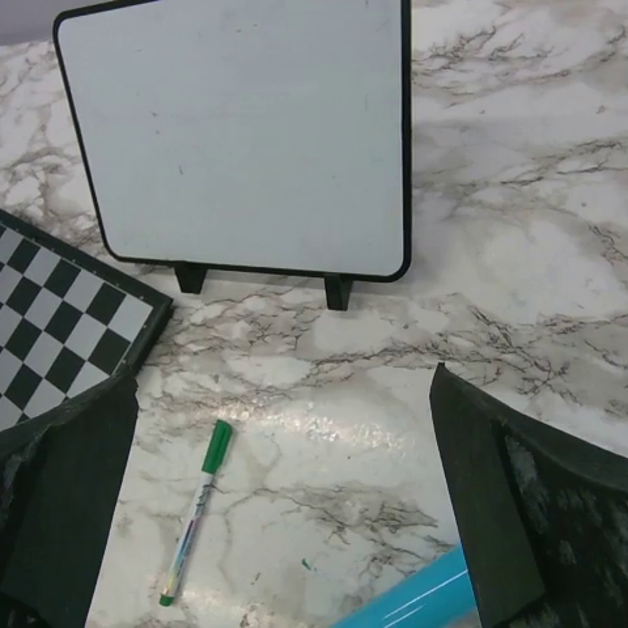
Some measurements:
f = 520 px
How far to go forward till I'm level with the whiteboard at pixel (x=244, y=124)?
27.2 cm
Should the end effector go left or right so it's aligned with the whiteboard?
Left
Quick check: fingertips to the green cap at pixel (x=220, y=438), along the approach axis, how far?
10.8 cm
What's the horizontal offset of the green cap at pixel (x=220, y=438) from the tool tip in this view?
6.0 cm left
